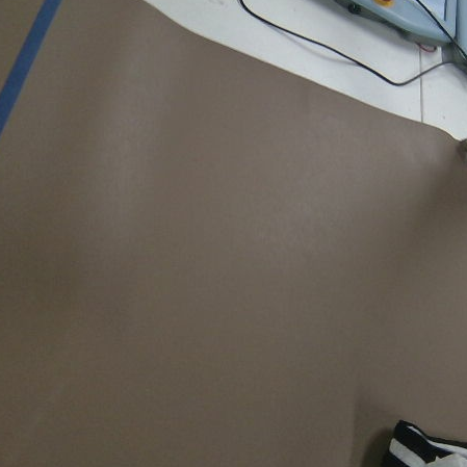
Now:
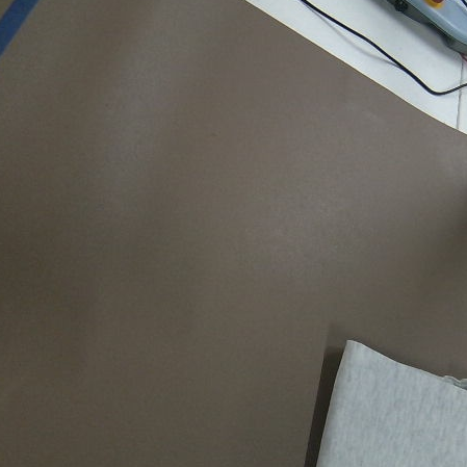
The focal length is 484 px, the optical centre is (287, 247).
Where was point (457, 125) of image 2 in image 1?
[420, 111]
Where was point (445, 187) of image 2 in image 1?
[408, 175]
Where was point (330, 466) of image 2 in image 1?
out of view
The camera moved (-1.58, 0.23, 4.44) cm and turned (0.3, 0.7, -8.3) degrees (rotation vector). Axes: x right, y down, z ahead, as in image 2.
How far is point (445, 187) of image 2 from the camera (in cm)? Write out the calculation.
In image 1: (408, 175)
Lens distortion: small
With the camera's turn undone = (408, 175) rotated by (-0.3, -0.7, 8.3) degrees = (411, 196)
Parallax in x = 411 − 445 = -34 px
Pixels from centre = 411 − 287 = 124 px
Depth = (focal length × move right − pixels from centre × move ahead) ÷ parallax = (484 × (-1.58) − 124 × 4.44) ÷ (-34) = (-764.72 − 550.56) ÷ (-34) = -1315.28 ÷ (-34) = 38.7 cm
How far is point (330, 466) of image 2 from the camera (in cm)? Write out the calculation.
In image 1: out of view, so can't triangulate
Estimated depth ≈ 26.2 cm
